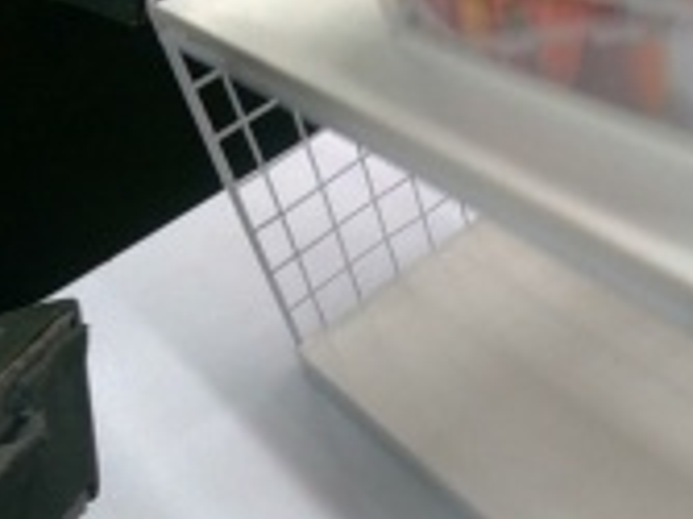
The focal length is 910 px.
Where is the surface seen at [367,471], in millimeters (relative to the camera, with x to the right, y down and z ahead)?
(10, 97, 409)

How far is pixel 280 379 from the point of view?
0.469 metres

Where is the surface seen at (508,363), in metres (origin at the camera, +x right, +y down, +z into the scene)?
(0.075, 0.048, 0.413)

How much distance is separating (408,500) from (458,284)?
121 millimetres

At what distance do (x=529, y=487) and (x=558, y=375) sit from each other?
0.060 metres

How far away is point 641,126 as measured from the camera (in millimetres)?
228

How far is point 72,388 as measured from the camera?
0.300 ft

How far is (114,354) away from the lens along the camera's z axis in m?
0.519

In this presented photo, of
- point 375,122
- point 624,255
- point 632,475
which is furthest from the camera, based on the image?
point 632,475

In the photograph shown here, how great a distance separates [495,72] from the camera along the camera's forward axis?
0.859 ft

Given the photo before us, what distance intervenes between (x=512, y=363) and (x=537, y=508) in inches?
3.11

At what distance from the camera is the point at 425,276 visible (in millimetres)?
477

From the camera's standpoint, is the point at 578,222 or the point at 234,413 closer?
the point at 578,222

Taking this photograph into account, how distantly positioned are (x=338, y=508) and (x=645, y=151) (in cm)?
23.5

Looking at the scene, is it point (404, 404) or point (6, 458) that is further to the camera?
point (404, 404)

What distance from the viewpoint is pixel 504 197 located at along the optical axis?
8.98 inches

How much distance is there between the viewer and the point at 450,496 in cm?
37.5

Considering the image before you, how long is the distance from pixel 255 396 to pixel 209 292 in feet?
0.316

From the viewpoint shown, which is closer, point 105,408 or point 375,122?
point 375,122

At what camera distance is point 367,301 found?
474 mm

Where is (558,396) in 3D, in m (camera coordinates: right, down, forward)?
(0.094, 0.061, 0.392)

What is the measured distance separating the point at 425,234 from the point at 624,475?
0.207m

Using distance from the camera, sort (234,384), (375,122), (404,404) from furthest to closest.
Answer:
1. (234,384)
2. (404,404)
3. (375,122)
